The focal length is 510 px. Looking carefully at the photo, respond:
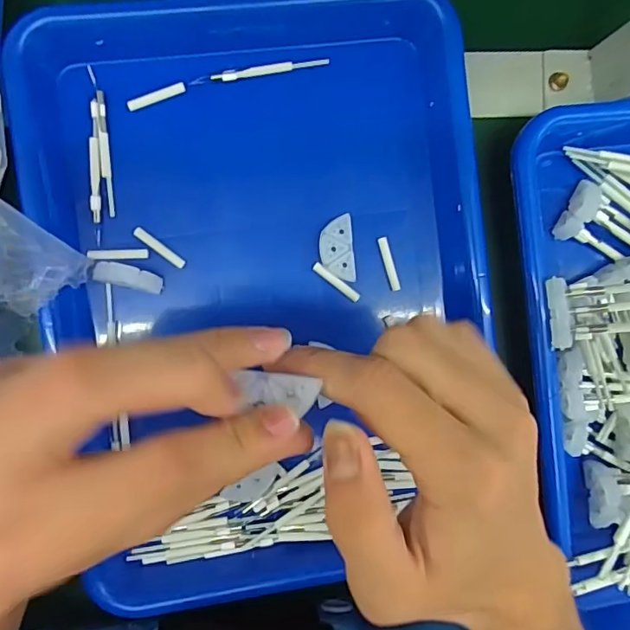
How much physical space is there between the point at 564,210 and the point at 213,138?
0.220 m

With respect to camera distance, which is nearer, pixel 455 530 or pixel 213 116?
pixel 455 530

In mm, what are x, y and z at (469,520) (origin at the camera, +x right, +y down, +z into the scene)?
(49, 66, 162)

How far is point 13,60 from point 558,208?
12.60 inches

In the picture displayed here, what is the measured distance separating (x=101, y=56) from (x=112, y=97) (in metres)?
0.022

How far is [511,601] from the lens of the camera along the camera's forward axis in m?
0.198

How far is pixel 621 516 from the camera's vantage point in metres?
0.300

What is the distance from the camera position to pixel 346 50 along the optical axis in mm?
302

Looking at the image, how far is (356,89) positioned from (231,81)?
0.074 metres

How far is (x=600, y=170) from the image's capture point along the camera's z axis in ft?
1.023

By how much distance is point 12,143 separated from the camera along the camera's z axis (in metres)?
0.264

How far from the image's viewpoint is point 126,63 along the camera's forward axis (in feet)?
0.944

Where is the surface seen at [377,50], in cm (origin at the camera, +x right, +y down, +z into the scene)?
(3.7, -15.7, 30.3)

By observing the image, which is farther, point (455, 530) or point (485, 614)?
point (485, 614)

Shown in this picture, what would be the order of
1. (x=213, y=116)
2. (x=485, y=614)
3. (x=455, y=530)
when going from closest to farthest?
(x=455, y=530), (x=485, y=614), (x=213, y=116)

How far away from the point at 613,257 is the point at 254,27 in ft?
0.852

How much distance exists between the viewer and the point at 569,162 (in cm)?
31.2

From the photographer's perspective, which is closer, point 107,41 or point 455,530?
point 455,530

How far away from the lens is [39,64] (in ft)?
0.893

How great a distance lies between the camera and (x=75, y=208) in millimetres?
291

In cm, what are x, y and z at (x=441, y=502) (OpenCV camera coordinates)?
(4.1, 6.0, 16.4)

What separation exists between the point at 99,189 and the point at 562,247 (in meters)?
0.282

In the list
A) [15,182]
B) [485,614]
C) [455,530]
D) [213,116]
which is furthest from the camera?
[213,116]
